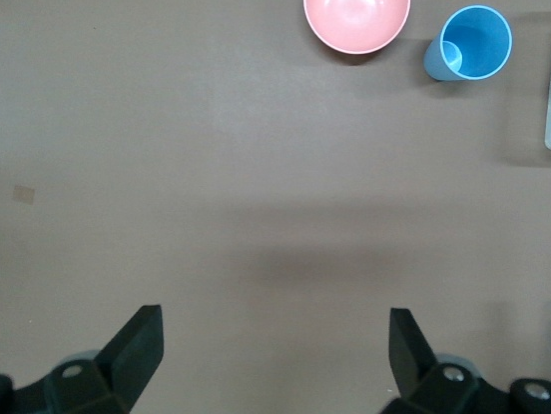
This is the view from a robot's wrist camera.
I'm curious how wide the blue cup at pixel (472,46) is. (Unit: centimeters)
8.7cm
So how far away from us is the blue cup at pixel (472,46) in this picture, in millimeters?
507mm
